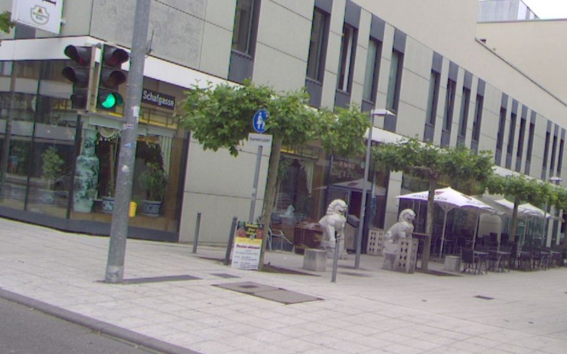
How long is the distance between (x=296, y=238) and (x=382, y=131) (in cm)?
643

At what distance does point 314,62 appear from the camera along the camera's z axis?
23321 millimetres

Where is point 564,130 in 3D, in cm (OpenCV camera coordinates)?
(1890, -312, 4096)

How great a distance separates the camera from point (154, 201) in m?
16.7

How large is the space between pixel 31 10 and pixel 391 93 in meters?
13.3

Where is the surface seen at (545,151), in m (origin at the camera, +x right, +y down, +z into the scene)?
(16.64, -1.64, 38.78)

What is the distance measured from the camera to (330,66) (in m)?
21.0

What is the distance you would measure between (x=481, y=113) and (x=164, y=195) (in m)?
18.8

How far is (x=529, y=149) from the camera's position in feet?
119

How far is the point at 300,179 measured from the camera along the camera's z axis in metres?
22.1

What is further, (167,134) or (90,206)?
(167,134)

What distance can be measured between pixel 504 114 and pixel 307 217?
16.7m

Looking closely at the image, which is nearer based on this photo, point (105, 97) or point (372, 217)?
point (105, 97)

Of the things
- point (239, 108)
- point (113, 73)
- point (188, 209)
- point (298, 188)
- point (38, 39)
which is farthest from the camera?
point (298, 188)

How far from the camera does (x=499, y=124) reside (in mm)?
32243

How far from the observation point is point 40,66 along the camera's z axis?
15955 millimetres

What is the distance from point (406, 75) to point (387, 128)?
91.4 inches

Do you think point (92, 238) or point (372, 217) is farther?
point (372, 217)

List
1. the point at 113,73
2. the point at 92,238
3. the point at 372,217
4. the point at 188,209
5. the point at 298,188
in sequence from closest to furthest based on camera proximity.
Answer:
the point at 113,73 → the point at 92,238 → the point at 188,209 → the point at 298,188 → the point at 372,217

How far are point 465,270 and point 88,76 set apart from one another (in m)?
15.5

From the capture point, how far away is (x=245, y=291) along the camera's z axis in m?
9.39

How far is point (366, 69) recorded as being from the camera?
22591 mm

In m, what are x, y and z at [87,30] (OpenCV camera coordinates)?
(-4.02, -2.96, 14.83)
